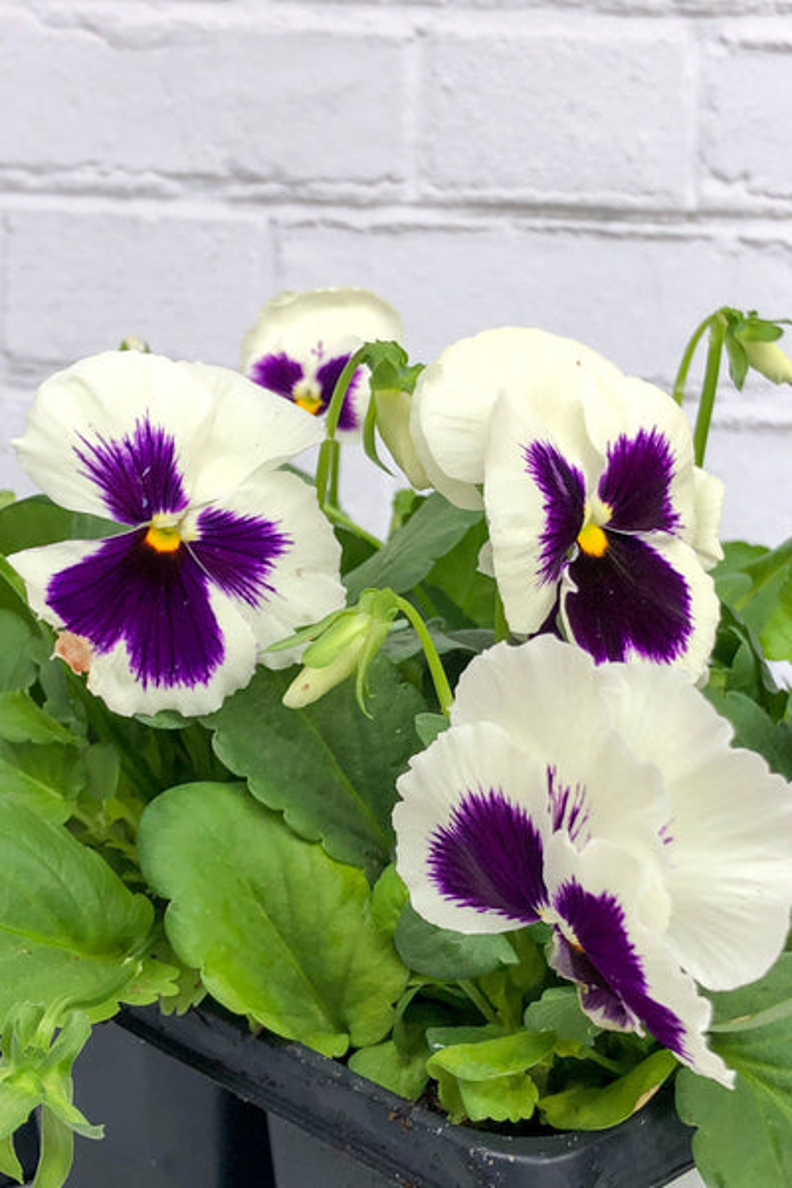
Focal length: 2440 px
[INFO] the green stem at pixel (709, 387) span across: 3 mm
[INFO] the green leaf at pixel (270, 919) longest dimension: 65 mm
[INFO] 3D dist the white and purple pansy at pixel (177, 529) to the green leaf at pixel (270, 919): 81 mm
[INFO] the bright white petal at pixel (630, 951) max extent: 49 mm
